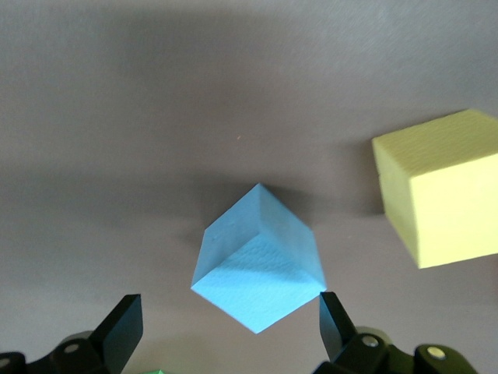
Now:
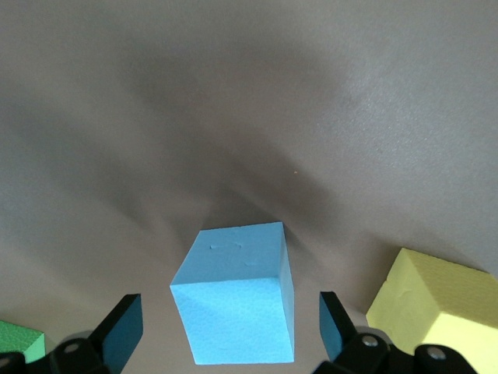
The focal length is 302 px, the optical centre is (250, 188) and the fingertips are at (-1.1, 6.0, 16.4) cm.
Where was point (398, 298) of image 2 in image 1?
[389, 185]
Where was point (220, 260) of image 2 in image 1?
[220, 245]
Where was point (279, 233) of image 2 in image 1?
[258, 194]
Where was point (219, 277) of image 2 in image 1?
[220, 259]
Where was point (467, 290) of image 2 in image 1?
[440, 141]
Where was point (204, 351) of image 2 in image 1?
[254, 320]
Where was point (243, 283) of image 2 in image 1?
[238, 253]
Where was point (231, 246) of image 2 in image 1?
[227, 228]
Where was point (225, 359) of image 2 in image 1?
[274, 318]
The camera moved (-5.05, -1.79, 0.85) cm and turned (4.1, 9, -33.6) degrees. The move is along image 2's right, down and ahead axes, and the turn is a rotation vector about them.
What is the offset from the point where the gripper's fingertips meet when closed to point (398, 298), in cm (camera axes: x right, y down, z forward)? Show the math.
Same point in image 1: (389, 185)
Lens distortion: small
Without the rotation = (389, 185) rotated by (-4.1, -9, 33.6) degrees = (312, 266)
Parallax in x = 312 - 398 = -86 px
Pixels from centre = 312 - 250 = 62 px
Depth = (focal length · move right - pixels from centre · move ahead) / parallax = (302 · (-5.05) - 62 · 0.85) / (-86) = (-1525.1 - 52.7) / (-86) = -1577.8 / (-86) = 18.3 cm
Right of the camera = (x - centre x) · depth / focal length = (398 - 250) · 18.3 / 302 = 9.0 cm
Down from the camera = (y - centre y) · depth / focal length = (298 - 188) · 18.3 / 302 = 6.7 cm
Offset = (right, down, depth) - fingertips = (9.0, 6.7, 18.3) - (-1.1, 6.0, 16.4) = (10.1, 0.7, 1.9) cm
Is that point where the fingertips would close? no
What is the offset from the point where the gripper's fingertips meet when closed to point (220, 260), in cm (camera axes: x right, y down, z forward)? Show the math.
Same point in image 1: (220, 245)
Lens distortion: small
Without the rotation = (220, 245) rotated by (-4.1, -9, 33.6) degrees = (138, 227)
Parallax in x = 138 - 220 = -82 px
Pixels from centre = 138 - 250 = -112 px
Depth = (focal length · move right - pixels from centre · move ahead) / parallax = (302 · (-5.05) - (-112) · 0.85) / (-82) = (-1525.1 - (-95.2)) / (-82) = -1429.9 / (-82) = 17.4 cm
Right of the camera = (x - centre x) · depth / focal length = (220 - 250) · 17.4 / 302 = -1.7 cm
Down from the camera = (y - centre y) · depth / focal length = (260 - 188) · 17.4 / 302 = 4.1 cm
Offset = (right, down, depth) - fingertips = (-1.7, 4.1, 17.4) - (-1.1, 6.0, 16.4) = (-0.6, -1.9, 1.0) cm
Is that point where the fingertips would close? maybe
